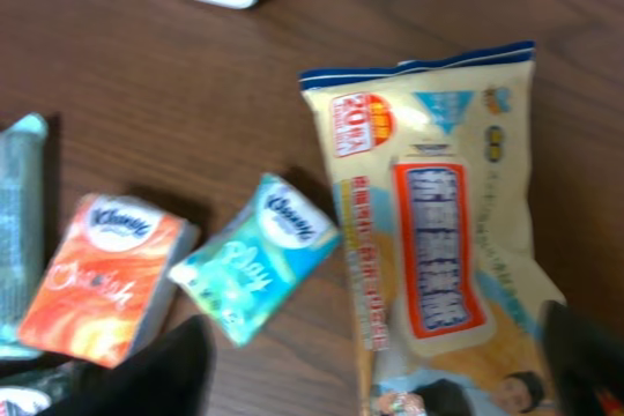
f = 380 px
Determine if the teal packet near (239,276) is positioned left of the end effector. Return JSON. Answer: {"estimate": true}
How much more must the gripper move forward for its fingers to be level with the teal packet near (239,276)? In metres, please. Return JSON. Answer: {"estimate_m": 0.074}
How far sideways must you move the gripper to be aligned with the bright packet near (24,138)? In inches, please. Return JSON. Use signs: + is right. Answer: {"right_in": -7.2}
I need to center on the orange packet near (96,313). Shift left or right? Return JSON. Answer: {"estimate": "left"}
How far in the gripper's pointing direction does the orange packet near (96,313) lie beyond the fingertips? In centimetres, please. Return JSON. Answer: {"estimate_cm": 6.0}
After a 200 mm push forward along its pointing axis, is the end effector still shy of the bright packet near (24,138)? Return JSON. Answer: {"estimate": false}
